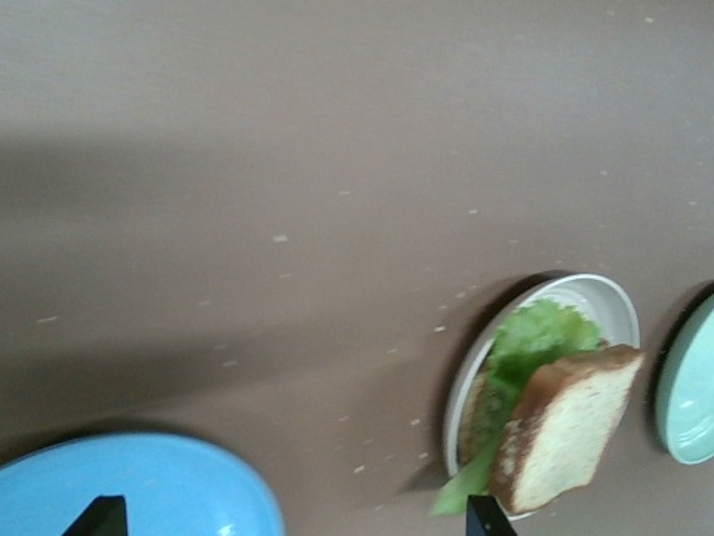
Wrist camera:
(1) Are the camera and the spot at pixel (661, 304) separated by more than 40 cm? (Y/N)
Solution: Y
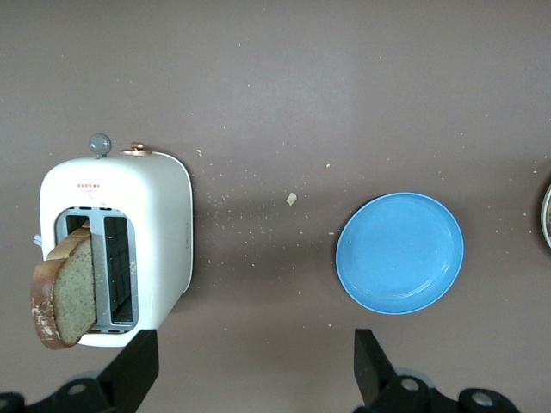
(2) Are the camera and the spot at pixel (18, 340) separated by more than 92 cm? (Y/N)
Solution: N
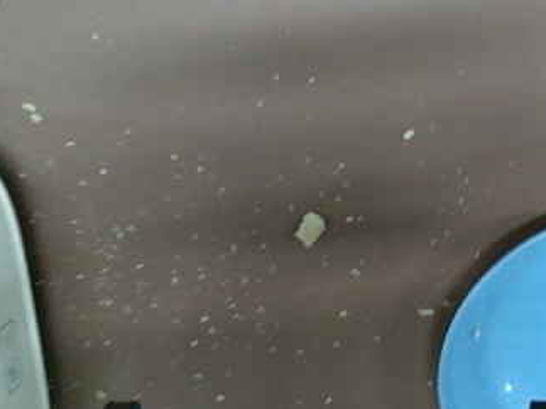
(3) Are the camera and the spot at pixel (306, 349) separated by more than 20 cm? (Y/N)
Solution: Y
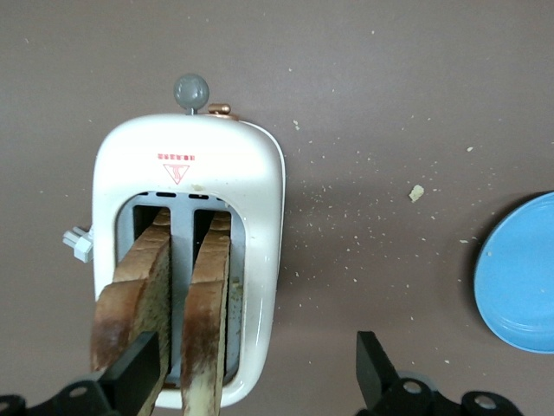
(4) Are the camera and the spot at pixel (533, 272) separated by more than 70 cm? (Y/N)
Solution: N
